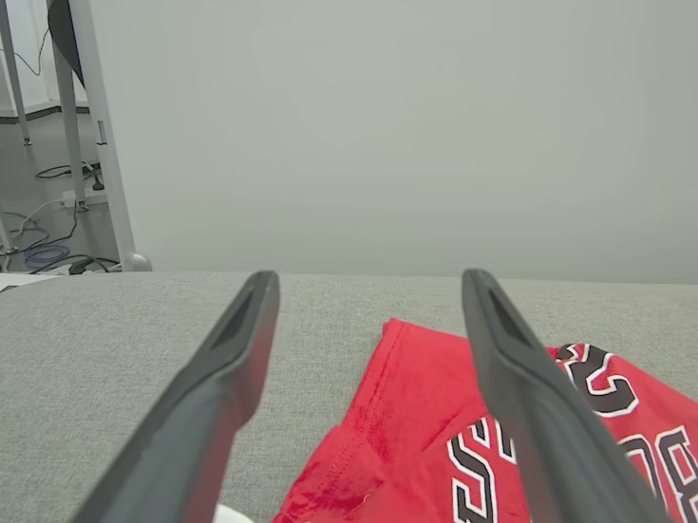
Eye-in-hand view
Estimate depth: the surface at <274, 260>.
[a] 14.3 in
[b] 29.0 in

[b]

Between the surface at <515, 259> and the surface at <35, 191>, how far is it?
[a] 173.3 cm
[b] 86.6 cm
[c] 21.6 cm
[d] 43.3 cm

[a]

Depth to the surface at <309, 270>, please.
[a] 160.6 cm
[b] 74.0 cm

[b]

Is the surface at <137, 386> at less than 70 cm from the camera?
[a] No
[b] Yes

[b]

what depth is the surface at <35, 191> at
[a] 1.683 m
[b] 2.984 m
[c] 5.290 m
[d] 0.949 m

[a]

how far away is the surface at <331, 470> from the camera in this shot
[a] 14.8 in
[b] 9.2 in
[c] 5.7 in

[b]

